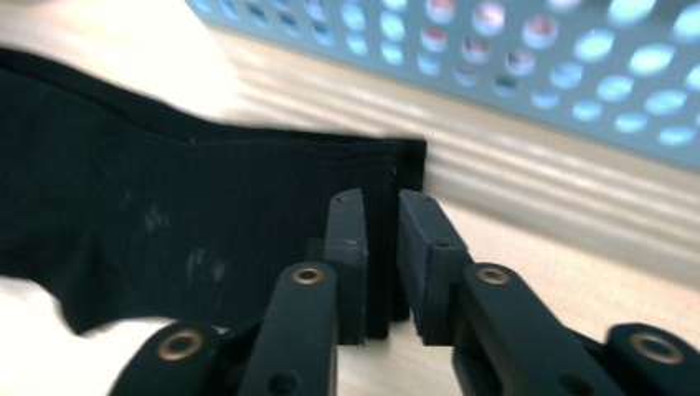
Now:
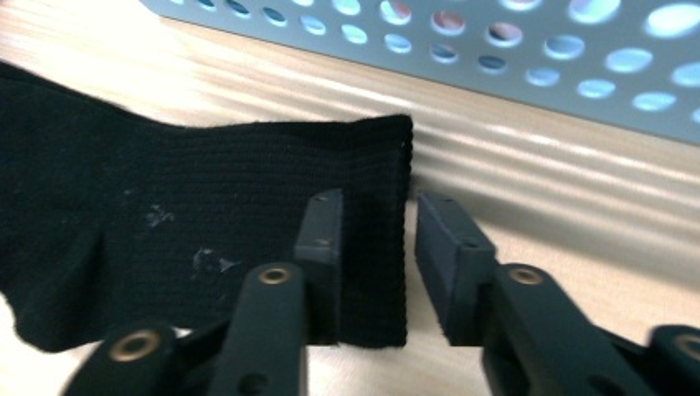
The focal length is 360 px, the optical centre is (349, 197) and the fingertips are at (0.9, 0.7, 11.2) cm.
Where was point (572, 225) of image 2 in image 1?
[563, 222]
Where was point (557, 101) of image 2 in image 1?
[558, 120]
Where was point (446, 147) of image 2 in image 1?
[460, 153]
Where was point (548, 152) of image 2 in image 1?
[546, 160]
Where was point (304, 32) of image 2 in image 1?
[348, 52]
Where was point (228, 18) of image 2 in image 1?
[278, 35]
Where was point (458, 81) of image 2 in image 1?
[473, 100]
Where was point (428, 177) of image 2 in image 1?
[444, 177]
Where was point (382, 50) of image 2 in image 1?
[414, 71]
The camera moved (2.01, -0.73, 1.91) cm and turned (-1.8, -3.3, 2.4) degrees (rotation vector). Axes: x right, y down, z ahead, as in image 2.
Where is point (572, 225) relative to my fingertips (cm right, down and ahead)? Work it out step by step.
Same point in image 1: (563, 222)
Lens distortion: small
With the camera's turn undone = (563, 222) rotated by (1.8, 3.3, -2.4) degrees = (592, 202)
Disparity in y = 202 - 225 = -23 px
Pixels from centre = 202 - 197 = 5 px
Depth = (focal length * move down - pixels from centre * move ahead) / disparity = (360 * (-0.73) - 5 * 1.91) / (-23) = (-262.8 - 9.55) / (-23) = -272.35 / (-23) = 11.8 cm
Right of the camera = (x - centre x) * depth / focal length = (572 - 349) * 11.8 / 360 = 7.3 cm
Down from the camera = (y - centre y) * depth / focal length = (225 - 197) * 11.8 / 360 = 0.9 cm
Offset = (right, down, depth) - fingertips = (7.3, 0.9, 11.8) - (0.9, 0.7, 11.2) = (6.4, 0.2, 0.6) cm
Between the fingers? no
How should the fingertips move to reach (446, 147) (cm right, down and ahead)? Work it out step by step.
Same point in image 1: (460, 153)
Lens distortion: small
With the camera's turn undone = (460, 153) rotated by (1.8, 3.3, -2.4) degrees = (481, 135)
Disparity in x = 481 - 446 = 35 px
Pixels from centre = 481 - 349 = 132 px
Depth = (focal length * move right - pixels from centre * move ahead) / disparity = (360 * 2.01 - 132 * 1.91) / 35 = (723.6 - 252.12) / 35 = 471.48 / 35 = 13.5 cm
Right of the camera = (x - centre x) * depth / focal length = (446 - 349) * 13.5 / 360 = 3.6 cm
Down from the camera = (y - centre y) * depth / focal length = (147 - 197) * 13.5 / 360 = -1.9 cm
Offset = (right, down, depth) - fingertips = (3.6, -1.9, 13.5) - (0.9, 0.7, 11.2) = (2.7, -2.6, 2.3) cm
Between the fingers? no
